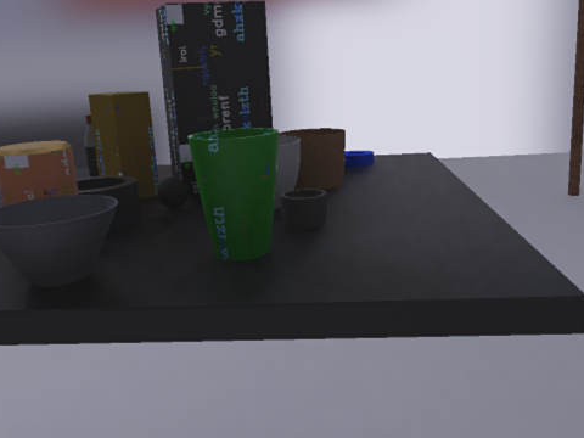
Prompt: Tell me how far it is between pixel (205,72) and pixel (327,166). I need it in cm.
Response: 21.4

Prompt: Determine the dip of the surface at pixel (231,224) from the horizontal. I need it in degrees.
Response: 81

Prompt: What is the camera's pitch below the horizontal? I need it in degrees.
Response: 14

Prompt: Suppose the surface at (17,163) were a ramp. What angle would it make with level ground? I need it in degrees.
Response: 90

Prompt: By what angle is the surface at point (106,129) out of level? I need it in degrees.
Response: 90

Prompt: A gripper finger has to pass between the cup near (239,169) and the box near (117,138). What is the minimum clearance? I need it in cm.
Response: 27.8

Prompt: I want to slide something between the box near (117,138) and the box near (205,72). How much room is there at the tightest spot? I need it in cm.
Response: 3.1

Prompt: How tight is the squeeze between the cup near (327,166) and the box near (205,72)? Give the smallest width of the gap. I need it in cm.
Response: 1.0

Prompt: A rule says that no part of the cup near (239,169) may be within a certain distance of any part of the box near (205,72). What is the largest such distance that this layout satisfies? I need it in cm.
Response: 26.4

